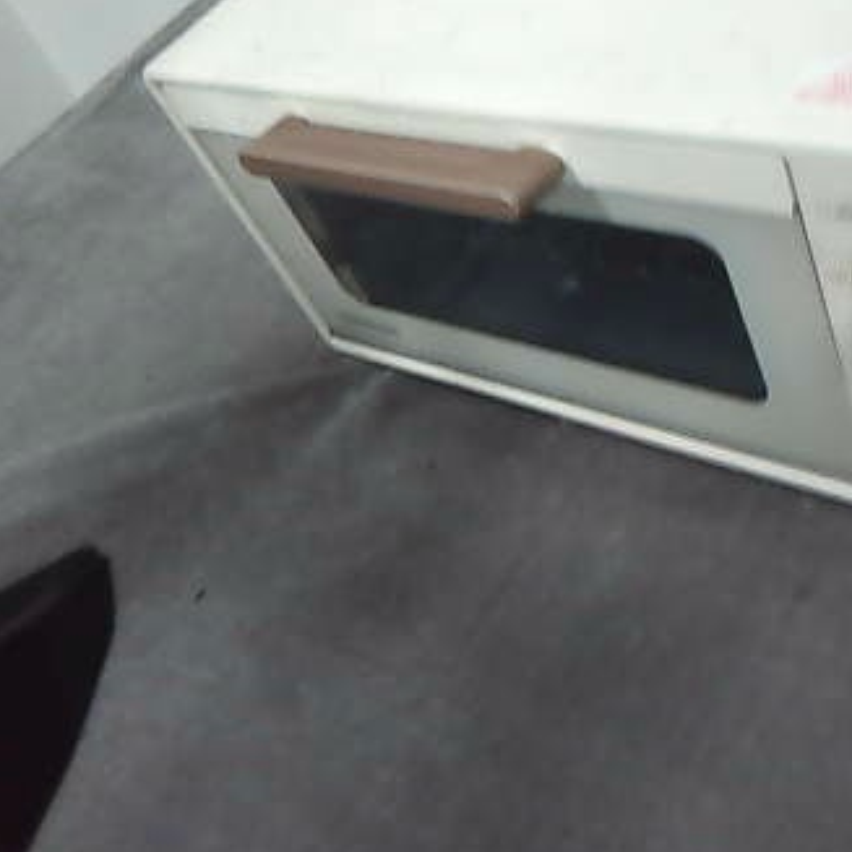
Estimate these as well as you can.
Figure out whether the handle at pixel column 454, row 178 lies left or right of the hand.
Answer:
left
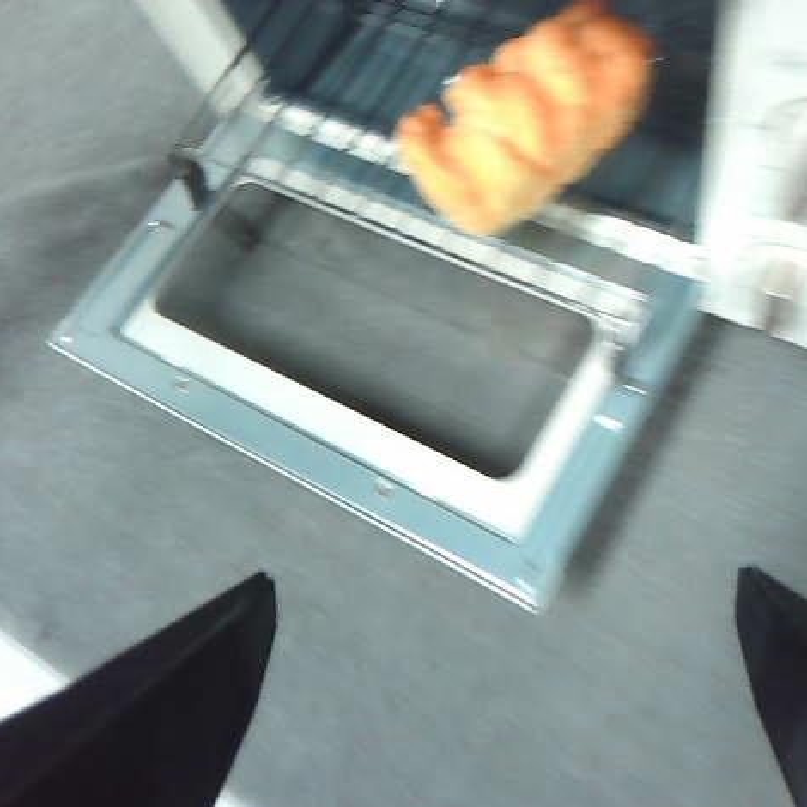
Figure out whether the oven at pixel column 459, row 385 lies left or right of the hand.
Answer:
left
